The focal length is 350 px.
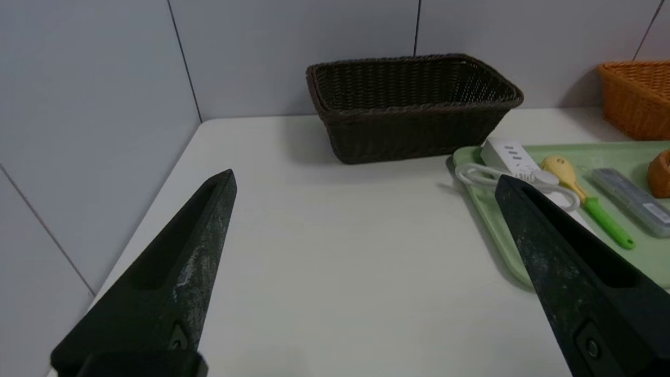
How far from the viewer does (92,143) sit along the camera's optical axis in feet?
1.186

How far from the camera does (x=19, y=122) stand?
27.7cm

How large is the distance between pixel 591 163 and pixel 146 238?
24.57 inches

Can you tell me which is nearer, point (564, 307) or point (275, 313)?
point (564, 307)

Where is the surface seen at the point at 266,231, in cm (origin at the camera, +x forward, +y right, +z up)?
(42.2, -8.2, -5.1)

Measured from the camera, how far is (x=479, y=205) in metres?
0.432

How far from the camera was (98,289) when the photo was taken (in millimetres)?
360

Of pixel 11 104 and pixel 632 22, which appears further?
pixel 632 22

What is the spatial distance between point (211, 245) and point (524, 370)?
295 millimetres

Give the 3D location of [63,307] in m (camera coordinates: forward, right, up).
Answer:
(0.312, -0.243, -0.106)

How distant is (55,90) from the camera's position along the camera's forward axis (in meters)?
0.315

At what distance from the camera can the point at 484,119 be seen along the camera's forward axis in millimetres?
488

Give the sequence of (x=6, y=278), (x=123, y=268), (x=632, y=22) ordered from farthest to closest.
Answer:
(x=632, y=22) → (x=123, y=268) → (x=6, y=278)

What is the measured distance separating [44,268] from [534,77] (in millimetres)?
754

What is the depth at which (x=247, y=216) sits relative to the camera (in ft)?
1.469

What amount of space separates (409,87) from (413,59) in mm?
47

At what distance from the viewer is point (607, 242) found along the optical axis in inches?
15.27

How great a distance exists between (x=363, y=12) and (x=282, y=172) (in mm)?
292

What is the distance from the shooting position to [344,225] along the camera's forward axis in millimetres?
427

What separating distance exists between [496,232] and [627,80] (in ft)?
1.283

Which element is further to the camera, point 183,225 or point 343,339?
point 343,339

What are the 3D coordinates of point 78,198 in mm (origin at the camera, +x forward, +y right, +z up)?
(338, -248, -10)

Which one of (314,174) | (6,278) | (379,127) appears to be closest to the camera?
(6,278)
